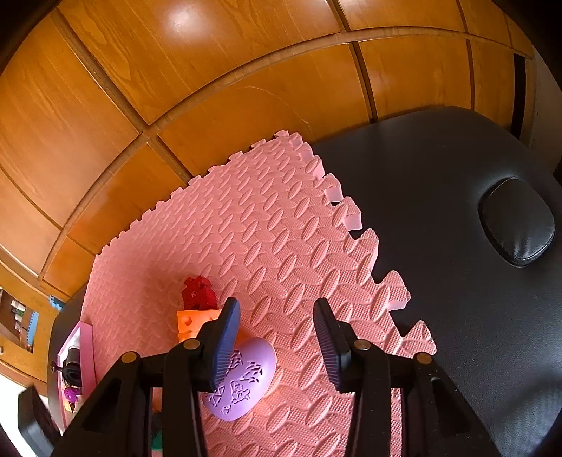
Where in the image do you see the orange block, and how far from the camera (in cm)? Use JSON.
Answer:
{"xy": [195, 322], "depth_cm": 16.5}

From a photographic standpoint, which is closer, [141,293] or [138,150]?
[141,293]

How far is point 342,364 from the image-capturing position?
68mm

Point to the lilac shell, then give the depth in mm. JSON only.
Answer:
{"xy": [242, 380], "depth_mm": 126}

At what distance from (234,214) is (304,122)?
0.22 m

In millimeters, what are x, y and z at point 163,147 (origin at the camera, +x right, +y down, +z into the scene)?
(-200, -174, 315)

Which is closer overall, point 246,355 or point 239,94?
point 246,355

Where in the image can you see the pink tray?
(84, 355)

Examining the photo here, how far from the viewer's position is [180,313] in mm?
172

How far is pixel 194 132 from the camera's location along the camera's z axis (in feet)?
1.02

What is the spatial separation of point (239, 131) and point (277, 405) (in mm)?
378

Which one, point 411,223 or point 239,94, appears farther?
point 239,94

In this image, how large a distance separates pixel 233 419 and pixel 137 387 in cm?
10.5

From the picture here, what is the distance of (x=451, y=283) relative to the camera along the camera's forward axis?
126mm

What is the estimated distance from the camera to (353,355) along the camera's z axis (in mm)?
72

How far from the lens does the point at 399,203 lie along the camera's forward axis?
187 mm

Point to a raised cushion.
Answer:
(516, 221)

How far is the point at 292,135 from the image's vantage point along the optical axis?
32.0cm

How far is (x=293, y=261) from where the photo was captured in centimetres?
19.5

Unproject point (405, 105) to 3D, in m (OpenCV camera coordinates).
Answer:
(0.265, -0.290, 0.318)

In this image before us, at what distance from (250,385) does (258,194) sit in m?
0.21
